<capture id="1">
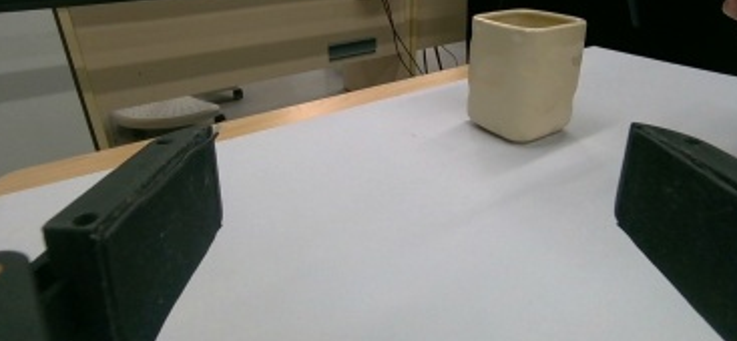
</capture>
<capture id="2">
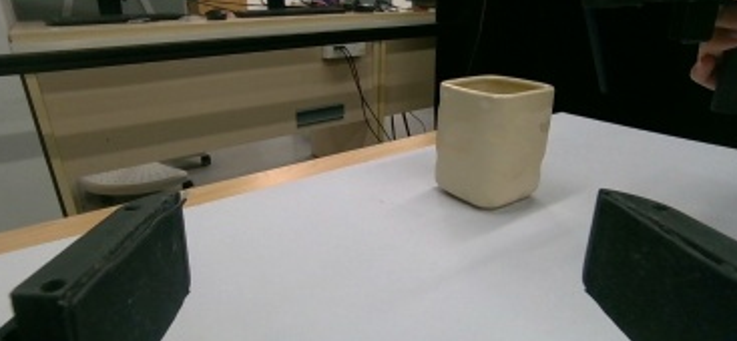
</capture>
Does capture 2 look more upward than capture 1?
yes
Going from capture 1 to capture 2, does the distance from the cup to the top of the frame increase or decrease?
increase
